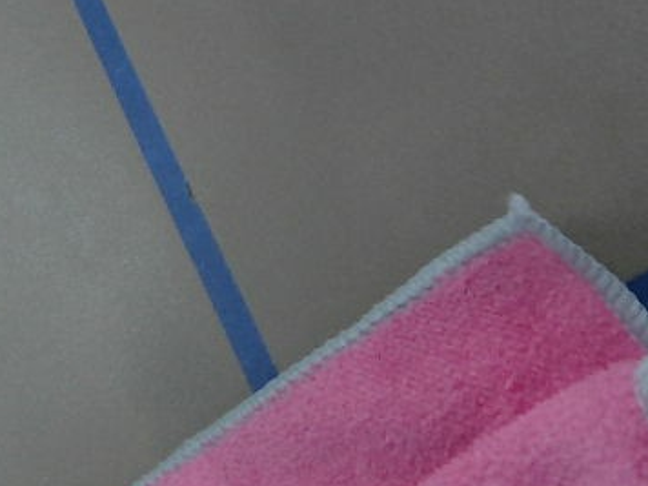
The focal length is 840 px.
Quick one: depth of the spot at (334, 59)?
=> around 212 millimeters
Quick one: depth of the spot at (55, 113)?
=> around 272 millimeters
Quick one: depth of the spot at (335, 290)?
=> around 214 millimeters
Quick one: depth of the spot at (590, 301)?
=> around 171 millimeters
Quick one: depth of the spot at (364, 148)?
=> around 208 millimeters
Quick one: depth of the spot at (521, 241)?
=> around 178 millimeters
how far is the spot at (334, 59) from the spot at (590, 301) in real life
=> around 89 millimeters
